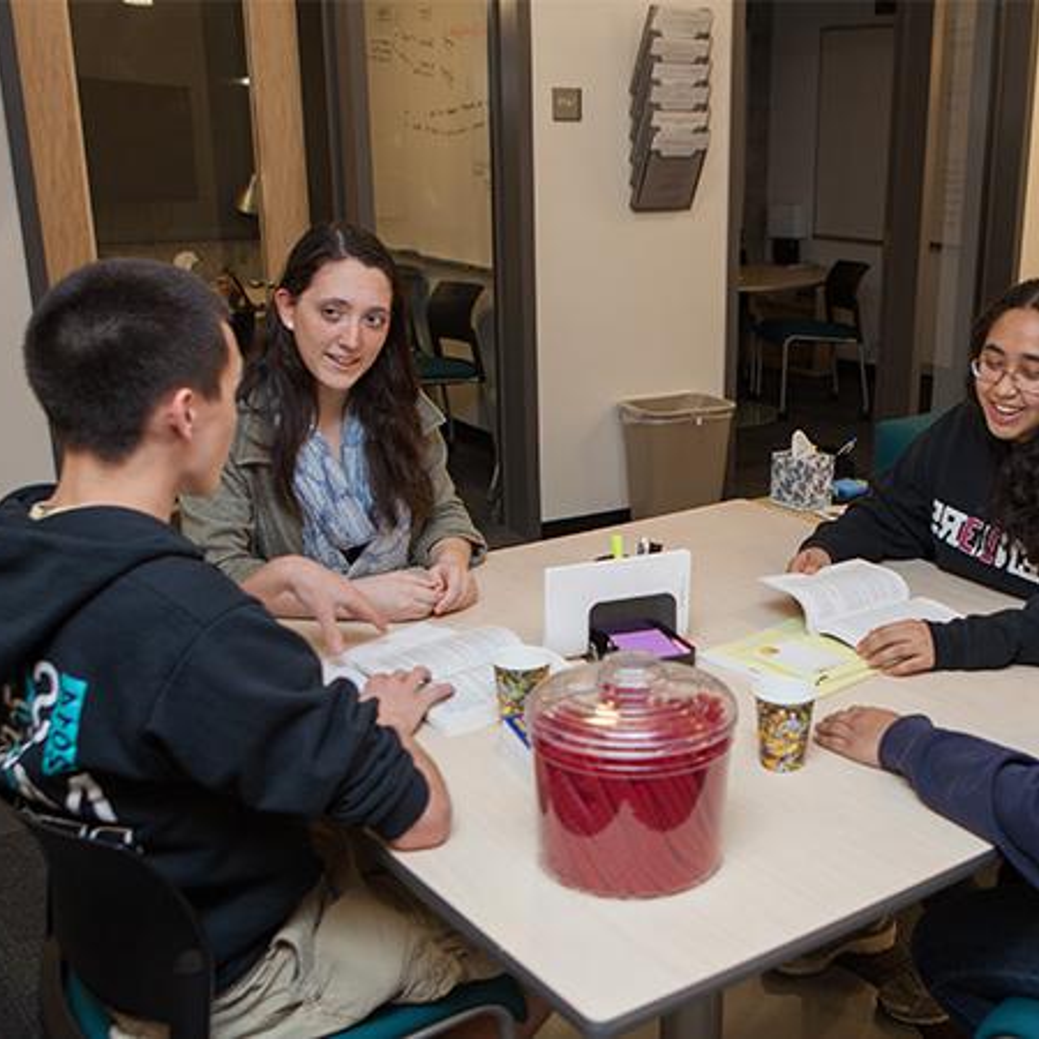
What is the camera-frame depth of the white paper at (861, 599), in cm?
194.7
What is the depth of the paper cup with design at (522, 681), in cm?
155.0
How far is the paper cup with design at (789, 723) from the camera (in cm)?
145.5
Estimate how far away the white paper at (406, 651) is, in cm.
170.9
